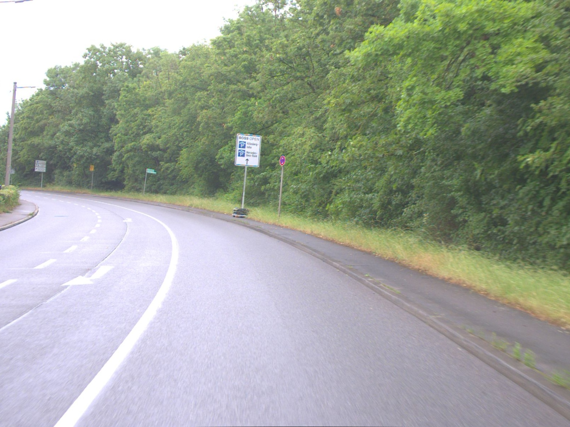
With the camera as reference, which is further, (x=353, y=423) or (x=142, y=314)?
(x=142, y=314)

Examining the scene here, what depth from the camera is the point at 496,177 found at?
23281mm

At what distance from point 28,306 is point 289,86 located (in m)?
50.9

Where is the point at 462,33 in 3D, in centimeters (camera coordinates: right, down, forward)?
(307, -309, 2111)

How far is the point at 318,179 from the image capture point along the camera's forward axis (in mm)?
55990

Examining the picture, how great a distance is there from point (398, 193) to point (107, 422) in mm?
31932

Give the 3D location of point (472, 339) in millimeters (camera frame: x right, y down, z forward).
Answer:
(1891, 1261, 12270)

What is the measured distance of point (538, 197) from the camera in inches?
880

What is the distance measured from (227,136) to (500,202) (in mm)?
50777

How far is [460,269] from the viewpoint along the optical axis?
20394 mm

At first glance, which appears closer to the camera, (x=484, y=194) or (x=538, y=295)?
(x=538, y=295)

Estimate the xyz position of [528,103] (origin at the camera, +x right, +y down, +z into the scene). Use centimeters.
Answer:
(435, -196, 2174)

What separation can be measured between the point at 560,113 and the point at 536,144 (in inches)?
123

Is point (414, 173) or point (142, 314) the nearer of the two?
point (142, 314)

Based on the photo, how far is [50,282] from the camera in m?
19.4

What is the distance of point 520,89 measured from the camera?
2039 centimetres

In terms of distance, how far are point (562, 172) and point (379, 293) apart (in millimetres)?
5002

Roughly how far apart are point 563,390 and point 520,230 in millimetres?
14929

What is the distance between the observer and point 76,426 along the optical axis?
793 cm

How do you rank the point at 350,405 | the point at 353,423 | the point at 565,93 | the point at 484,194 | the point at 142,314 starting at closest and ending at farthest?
the point at 353,423
the point at 350,405
the point at 142,314
the point at 565,93
the point at 484,194

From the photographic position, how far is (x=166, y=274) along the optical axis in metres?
21.9

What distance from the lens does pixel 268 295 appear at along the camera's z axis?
18.1 m

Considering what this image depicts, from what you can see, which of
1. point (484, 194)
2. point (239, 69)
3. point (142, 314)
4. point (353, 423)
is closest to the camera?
point (353, 423)
